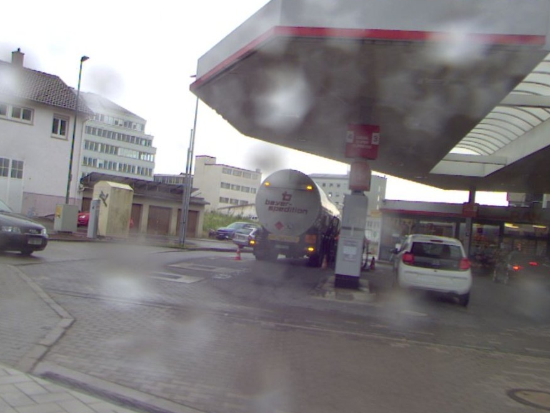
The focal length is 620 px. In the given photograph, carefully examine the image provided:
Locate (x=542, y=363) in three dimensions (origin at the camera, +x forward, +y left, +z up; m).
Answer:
(8.52, -3.53, -2.02)

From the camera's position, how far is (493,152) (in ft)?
94.9

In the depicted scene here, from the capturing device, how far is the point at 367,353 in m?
7.65

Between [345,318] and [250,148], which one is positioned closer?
[345,318]

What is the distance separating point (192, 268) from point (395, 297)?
17.5 ft

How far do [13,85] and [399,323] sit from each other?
33133 millimetres

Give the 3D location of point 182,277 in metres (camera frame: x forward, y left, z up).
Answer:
(13.61, 2.07, -1.53)

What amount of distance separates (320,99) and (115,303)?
364 inches

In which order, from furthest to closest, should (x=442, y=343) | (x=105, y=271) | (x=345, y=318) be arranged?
(x=105, y=271)
(x=345, y=318)
(x=442, y=343)

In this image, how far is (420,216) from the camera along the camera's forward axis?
38.9m

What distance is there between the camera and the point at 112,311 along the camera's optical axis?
8265 mm

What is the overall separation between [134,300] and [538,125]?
56.1 feet

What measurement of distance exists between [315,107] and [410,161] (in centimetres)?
1075

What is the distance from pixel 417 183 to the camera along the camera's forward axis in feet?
119

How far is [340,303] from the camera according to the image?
40.8 ft

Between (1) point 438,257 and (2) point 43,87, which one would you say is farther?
(2) point 43,87

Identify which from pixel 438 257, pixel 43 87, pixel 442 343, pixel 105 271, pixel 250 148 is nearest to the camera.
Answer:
pixel 442 343

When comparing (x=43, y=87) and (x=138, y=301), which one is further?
(x=43, y=87)

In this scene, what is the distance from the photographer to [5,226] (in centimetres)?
1342

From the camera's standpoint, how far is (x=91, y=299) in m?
8.97

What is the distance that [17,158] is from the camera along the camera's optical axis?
36.1 meters

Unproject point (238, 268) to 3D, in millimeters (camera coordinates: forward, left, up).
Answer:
(18409, 1120, -1776)

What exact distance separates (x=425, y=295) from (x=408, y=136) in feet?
21.7
